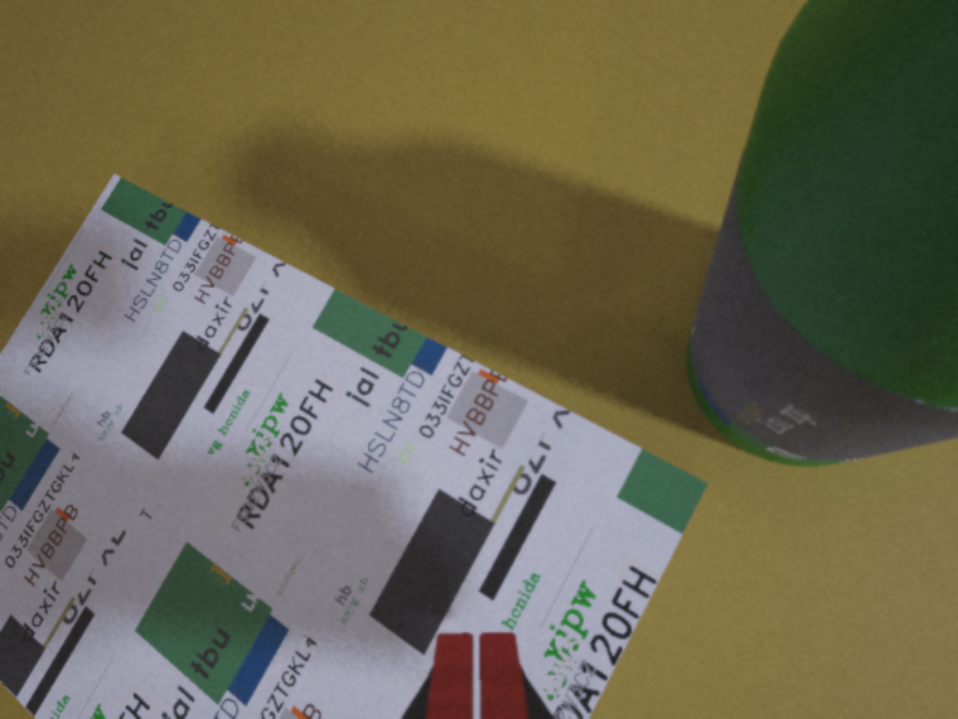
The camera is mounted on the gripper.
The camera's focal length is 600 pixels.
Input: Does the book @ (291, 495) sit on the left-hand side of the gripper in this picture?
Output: Yes
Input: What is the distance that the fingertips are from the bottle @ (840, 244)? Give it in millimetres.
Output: ~99 millimetres
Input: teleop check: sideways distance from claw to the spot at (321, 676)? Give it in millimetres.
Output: Left: 37 millimetres
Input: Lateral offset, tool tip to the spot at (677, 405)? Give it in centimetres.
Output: Right: 5.2 centimetres
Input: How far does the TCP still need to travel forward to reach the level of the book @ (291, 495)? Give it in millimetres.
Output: ~40 millimetres
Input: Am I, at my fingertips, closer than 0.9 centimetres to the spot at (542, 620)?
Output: No
